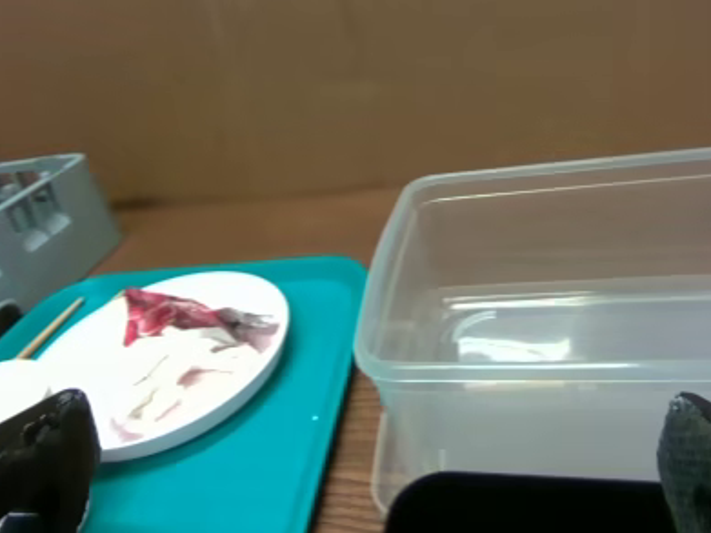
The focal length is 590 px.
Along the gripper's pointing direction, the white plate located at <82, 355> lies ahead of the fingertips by 28 cm.
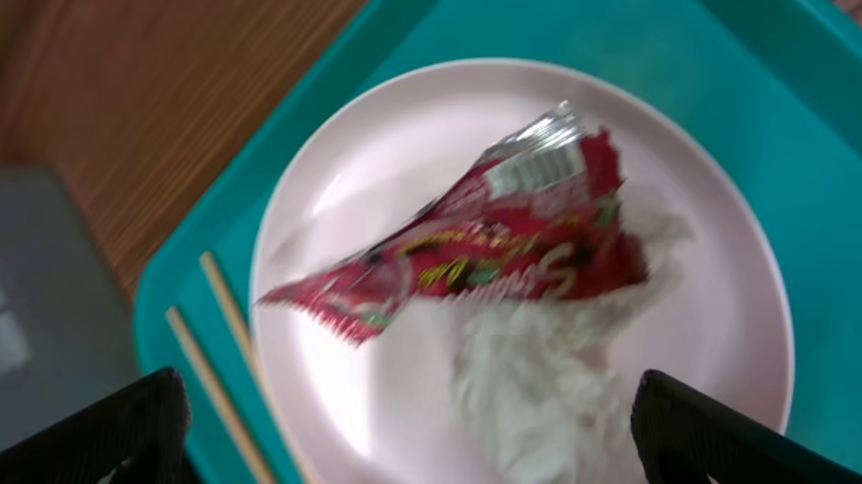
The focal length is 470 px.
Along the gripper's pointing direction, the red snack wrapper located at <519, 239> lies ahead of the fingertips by 6 cm.
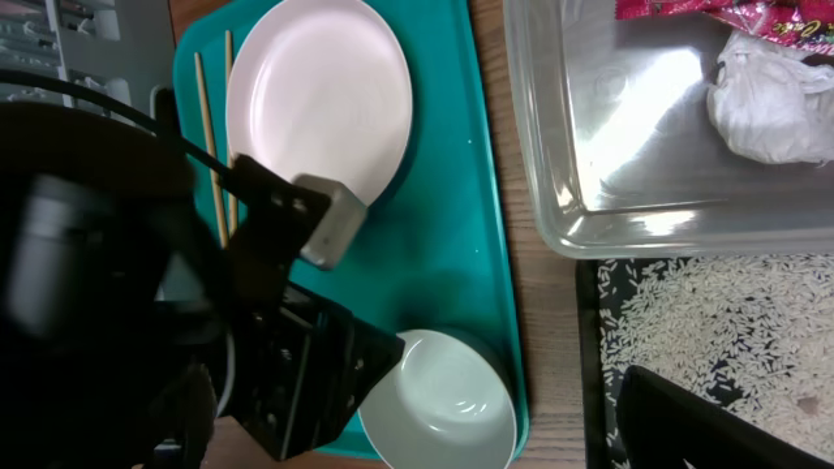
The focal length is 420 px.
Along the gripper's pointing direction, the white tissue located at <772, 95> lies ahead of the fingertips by 14 cm.
